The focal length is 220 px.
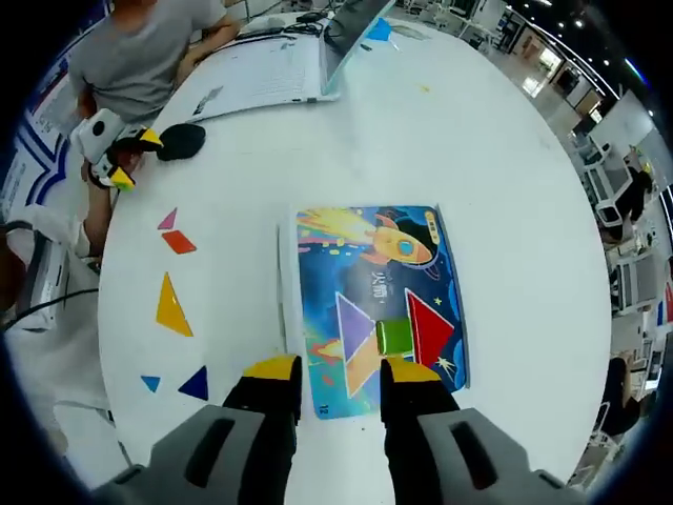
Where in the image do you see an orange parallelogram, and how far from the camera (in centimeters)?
(178,242), 21.6 centimeters

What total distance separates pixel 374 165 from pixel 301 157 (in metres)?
0.095

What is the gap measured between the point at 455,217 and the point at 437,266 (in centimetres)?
9.4

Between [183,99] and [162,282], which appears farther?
[183,99]

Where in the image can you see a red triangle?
(429, 328)

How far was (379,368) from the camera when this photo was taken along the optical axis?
176 millimetres

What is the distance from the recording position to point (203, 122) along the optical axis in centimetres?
27.3

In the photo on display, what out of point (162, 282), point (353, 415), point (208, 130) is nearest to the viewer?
point (353, 415)

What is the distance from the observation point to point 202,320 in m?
0.196

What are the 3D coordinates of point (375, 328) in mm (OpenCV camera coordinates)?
(32, 66, 187)

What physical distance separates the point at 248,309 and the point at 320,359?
0.286 ft

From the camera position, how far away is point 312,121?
0.931 ft

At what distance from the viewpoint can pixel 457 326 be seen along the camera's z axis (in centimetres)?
19.2

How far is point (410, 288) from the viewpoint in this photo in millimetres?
201

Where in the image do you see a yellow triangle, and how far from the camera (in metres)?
(170, 307), 0.194 metres

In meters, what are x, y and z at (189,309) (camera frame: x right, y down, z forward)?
(-0.163, 0.060, 0.197)

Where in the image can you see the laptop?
[284, 58]

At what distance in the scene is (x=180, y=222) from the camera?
223 mm

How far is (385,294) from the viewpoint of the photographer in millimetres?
198

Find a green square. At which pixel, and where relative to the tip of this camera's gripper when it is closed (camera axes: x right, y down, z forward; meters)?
(394,337), offset (0.038, 0.019, 0.058)

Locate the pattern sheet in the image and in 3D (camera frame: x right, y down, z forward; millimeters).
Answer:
[315, 316], at (-21, 54, 187)

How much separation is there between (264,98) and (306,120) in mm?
87

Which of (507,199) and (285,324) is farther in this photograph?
(507,199)
